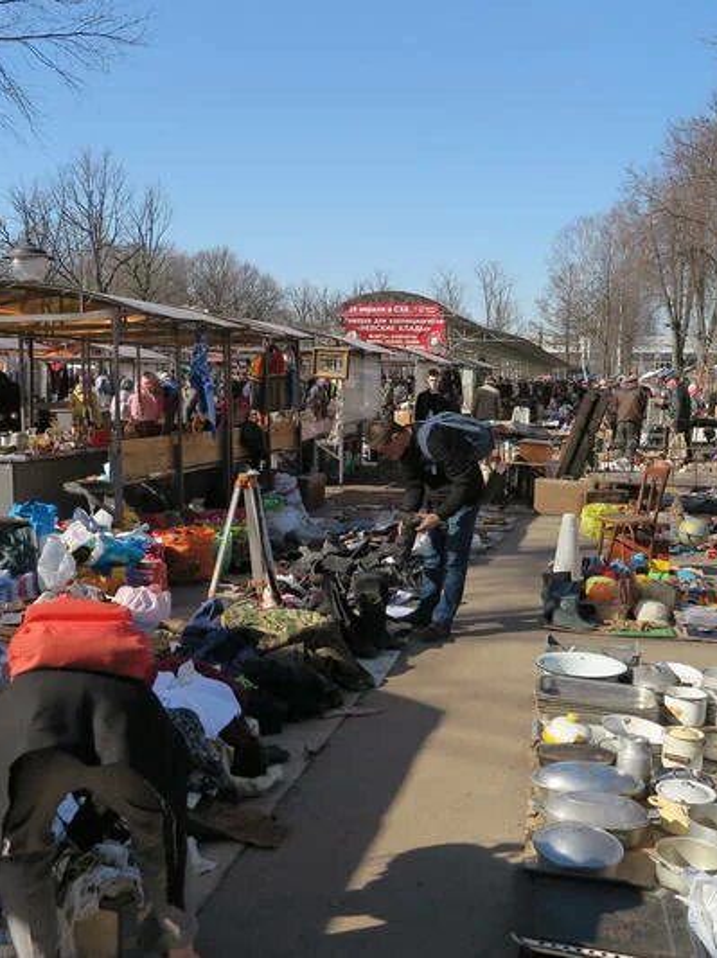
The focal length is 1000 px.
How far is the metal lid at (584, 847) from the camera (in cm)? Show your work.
Opposite edges: (531, 842), (624, 853)
Physical size ≈ 35.8 cm
Apparent size = √((624 - 531)² + (853 - 842)²) = 94 px
Depth = focal length · physical size / apparent size = 1000 · 35.8 / 94 = 380.9 cm
